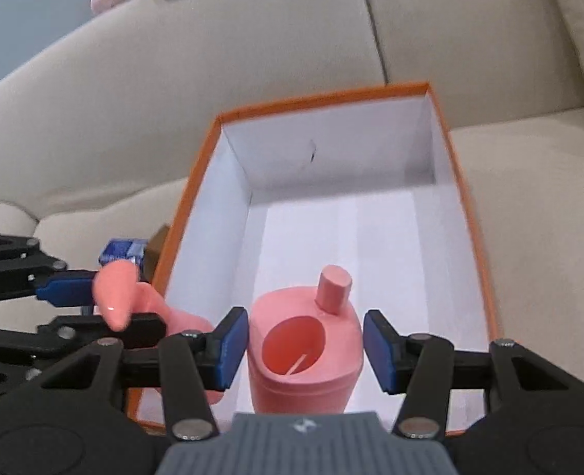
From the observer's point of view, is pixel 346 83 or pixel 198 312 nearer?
pixel 198 312

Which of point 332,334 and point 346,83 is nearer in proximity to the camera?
point 332,334

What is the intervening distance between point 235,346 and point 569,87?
0.57 meters

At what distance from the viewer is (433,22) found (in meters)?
0.45

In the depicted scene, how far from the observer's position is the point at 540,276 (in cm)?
30.9

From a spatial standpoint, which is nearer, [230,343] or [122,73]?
[230,343]

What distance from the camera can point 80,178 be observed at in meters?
0.65

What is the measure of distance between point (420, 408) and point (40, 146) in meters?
0.77

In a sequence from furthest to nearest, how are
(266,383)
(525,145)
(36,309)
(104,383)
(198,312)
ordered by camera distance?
(36,309) → (525,145) → (198,312) → (266,383) → (104,383)

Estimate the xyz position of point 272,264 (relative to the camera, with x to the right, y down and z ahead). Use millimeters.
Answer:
(-20, 27, 405)

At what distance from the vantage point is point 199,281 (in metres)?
0.32

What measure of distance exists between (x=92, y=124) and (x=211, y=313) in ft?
1.44

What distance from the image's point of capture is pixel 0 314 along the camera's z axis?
53.5cm

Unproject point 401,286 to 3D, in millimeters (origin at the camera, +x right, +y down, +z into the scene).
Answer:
(97, 44, 349)

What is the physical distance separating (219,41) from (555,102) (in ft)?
1.59

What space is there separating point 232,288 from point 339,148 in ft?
0.61

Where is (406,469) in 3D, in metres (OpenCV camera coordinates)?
(0.015, 0.032, 0.047)

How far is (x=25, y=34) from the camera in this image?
67.6 centimetres

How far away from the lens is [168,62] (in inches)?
20.53

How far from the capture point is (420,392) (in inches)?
2.82

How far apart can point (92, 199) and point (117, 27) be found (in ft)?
1.01

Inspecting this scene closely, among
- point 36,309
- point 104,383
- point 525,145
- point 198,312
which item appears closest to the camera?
point 104,383

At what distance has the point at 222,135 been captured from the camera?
0.39 meters
